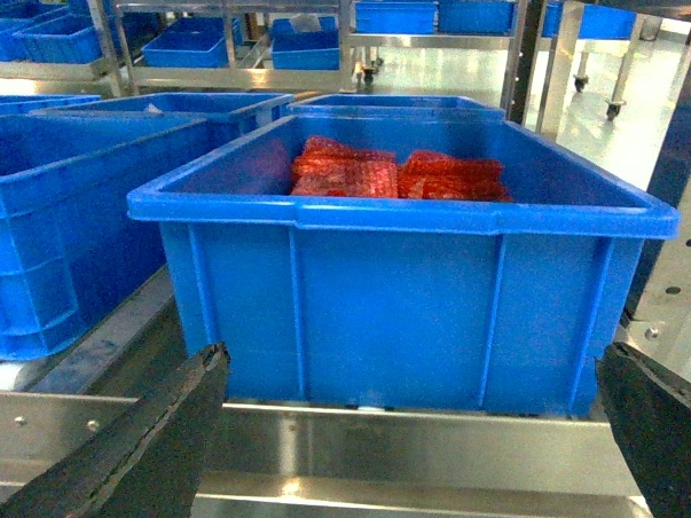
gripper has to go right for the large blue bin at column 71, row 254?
nope
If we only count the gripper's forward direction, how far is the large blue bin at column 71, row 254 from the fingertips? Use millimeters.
275 mm from the fingertips.
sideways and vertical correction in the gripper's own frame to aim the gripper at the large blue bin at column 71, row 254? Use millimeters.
Shift 279 mm to the left and 138 mm down.
